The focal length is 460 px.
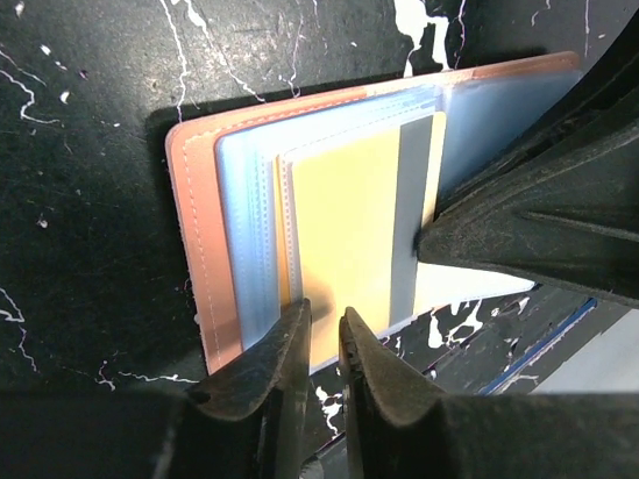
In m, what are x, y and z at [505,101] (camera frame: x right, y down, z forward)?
(0.065, -0.048, 0.159)

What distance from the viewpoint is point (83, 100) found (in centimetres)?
9.8

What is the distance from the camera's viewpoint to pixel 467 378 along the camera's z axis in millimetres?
279

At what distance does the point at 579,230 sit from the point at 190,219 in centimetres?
11.8

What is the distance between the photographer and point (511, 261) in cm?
15.4

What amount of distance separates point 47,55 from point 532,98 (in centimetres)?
15.2

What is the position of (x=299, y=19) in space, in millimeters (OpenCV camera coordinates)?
(-5, -55, 116)

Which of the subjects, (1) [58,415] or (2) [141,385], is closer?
(1) [58,415]

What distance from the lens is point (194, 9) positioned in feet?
0.335

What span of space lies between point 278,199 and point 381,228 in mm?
41

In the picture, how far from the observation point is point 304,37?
11.9 cm

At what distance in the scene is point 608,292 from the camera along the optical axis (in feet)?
0.469

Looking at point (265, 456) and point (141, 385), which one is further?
point (141, 385)

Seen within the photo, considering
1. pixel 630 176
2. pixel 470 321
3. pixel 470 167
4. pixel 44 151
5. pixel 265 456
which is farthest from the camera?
pixel 470 321

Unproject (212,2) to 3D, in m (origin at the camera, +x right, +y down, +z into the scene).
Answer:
(-0.024, -0.053, 0.103)

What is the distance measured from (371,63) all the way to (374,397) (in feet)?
0.322

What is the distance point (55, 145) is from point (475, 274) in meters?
0.159

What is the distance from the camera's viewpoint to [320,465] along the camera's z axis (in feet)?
0.751

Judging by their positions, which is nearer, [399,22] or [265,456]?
[265,456]

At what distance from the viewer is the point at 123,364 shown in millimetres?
134

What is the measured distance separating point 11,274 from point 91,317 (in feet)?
0.075

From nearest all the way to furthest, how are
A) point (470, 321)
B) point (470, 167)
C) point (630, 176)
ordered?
point (630, 176) < point (470, 167) < point (470, 321)

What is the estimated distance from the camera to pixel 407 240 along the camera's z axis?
16.0 cm
